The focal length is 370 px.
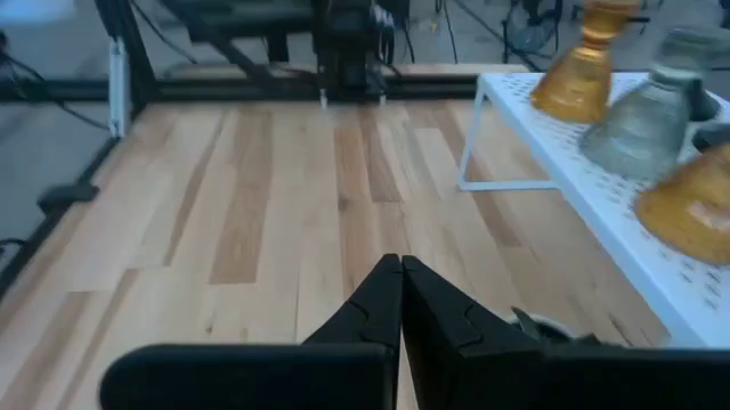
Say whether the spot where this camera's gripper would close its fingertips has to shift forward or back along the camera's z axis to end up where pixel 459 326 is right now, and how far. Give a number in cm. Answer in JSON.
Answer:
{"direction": "back", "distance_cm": 4.5}

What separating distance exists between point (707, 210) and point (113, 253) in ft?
1.608

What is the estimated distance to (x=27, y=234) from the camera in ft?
1.307

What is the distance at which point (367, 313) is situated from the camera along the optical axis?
0.068 metres

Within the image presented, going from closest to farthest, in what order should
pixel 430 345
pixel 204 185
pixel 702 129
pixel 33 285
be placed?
pixel 430 345, pixel 702 129, pixel 33 285, pixel 204 185

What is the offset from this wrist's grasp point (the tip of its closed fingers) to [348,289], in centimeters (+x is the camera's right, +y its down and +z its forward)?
(-2.8, 6.3, 25.3)

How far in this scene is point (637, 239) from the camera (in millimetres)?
212

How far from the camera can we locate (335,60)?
0.648 metres

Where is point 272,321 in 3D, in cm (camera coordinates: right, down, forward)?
(-8.5, 10.4, 33.3)

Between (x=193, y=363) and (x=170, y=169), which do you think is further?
(x=170, y=169)

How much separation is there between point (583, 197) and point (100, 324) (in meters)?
0.400

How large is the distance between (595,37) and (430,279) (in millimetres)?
317

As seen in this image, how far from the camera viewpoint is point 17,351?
302 mm

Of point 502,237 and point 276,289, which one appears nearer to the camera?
point 276,289

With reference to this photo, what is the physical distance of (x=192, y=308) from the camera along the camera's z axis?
0.339m

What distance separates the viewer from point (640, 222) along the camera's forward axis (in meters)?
0.224

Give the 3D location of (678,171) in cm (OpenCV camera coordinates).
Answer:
(18.3, -2.1, 21.5)

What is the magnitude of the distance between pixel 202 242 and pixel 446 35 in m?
3.607

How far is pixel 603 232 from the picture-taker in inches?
8.77

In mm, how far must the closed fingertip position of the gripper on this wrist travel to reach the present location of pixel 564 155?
228

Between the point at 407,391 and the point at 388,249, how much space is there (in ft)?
0.494

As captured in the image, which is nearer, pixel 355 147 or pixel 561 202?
pixel 561 202

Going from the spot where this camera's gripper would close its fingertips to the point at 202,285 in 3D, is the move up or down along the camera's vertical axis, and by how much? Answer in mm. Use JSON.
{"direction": "down", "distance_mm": 58}

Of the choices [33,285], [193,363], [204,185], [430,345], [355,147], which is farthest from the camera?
[355,147]

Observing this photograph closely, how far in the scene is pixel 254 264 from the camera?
0.381 m

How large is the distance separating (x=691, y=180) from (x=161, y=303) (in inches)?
16.18

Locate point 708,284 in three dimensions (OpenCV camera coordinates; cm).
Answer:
(17.8, 4.0, 19.0)
